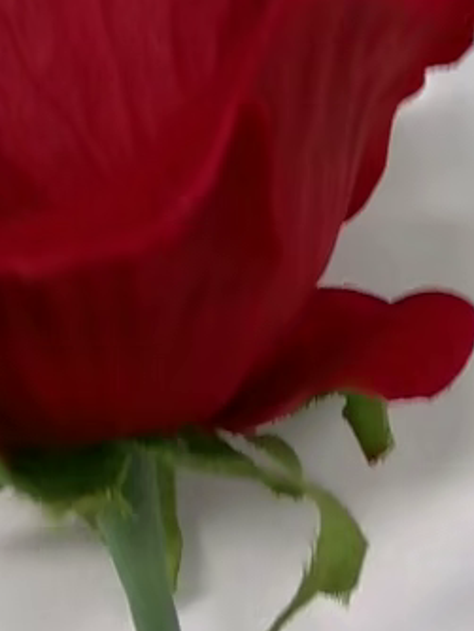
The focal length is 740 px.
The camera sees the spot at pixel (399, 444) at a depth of 0.122 meters.
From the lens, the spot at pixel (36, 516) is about 0.118 meters away.
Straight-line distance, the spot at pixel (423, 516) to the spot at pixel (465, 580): 0.013 meters.
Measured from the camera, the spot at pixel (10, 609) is 0.117 meters away.
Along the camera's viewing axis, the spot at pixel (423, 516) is 0.122 meters out.
